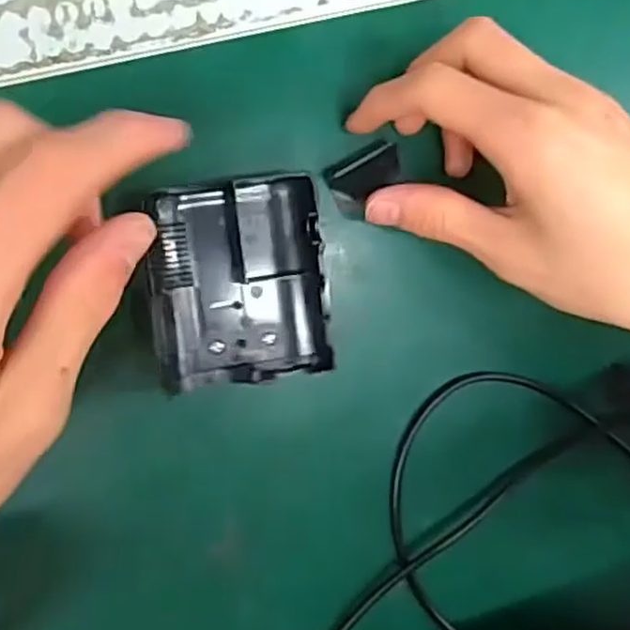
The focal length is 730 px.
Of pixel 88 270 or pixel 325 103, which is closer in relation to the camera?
pixel 88 270

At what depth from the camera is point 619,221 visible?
9.61 inches

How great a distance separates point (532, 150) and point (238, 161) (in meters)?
0.120

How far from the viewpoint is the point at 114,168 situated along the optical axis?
0.183 m

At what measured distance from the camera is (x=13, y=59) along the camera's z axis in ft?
0.882

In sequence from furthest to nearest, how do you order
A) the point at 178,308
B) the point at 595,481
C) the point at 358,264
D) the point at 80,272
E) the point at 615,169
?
the point at 595,481, the point at 358,264, the point at 178,308, the point at 615,169, the point at 80,272

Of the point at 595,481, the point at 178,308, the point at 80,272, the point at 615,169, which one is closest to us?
the point at 80,272

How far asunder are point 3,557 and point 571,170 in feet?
0.832

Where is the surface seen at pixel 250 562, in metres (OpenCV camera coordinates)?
(-0.029, 0.104, 0.328)

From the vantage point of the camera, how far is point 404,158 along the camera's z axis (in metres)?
0.310

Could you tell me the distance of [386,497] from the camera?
0.330 m

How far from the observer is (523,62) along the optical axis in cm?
26.4

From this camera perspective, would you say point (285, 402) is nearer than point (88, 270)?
No

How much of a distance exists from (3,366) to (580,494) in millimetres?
263

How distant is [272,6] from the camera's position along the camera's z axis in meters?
0.291

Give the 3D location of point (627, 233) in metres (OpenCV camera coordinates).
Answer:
(0.103, -0.028, 0.245)

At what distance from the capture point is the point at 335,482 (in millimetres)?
331

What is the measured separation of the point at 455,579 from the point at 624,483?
3.46 inches

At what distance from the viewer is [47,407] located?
0.194 meters

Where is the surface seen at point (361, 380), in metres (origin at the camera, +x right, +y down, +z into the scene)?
(0.020, 0.027, 0.326)

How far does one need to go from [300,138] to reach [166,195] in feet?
0.218

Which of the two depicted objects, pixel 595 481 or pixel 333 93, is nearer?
pixel 333 93

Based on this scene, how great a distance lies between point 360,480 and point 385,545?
0.093 feet
